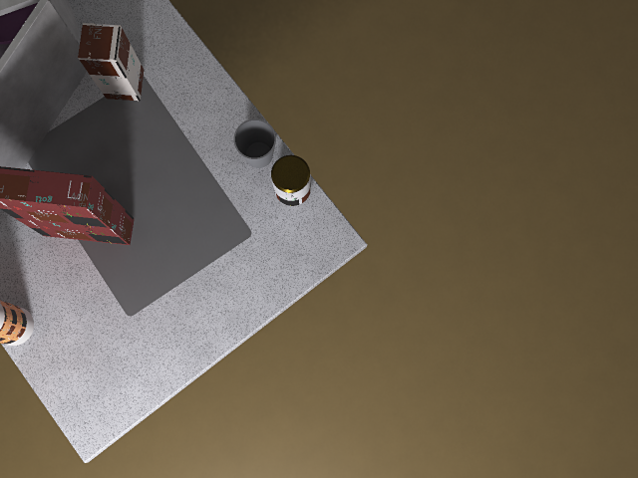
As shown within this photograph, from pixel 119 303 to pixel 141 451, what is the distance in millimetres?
792

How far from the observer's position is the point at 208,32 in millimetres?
2507

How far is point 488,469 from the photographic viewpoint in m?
2.239

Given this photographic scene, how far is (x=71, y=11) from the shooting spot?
1.720 meters

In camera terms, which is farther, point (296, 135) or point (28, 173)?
point (296, 135)

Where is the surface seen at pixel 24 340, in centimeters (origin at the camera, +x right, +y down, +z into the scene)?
(-56.7, 19.5, 158.9)

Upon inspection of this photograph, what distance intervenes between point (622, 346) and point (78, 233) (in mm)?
1529

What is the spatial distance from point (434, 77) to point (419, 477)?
115.9cm

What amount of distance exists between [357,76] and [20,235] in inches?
47.04

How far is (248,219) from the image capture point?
164.6 centimetres

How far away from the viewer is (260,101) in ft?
8.072

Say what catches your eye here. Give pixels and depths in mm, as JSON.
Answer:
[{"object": "box", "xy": [64, 205], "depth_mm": 1339}]

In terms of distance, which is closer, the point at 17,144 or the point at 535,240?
the point at 17,144

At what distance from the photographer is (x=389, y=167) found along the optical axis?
2.415 metres

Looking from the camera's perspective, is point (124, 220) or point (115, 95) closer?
point (124, 220)

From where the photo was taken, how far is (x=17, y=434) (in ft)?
7.434

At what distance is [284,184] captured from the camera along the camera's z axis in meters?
1.547

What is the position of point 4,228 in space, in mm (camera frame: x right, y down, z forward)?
(-627, -21, 1646)
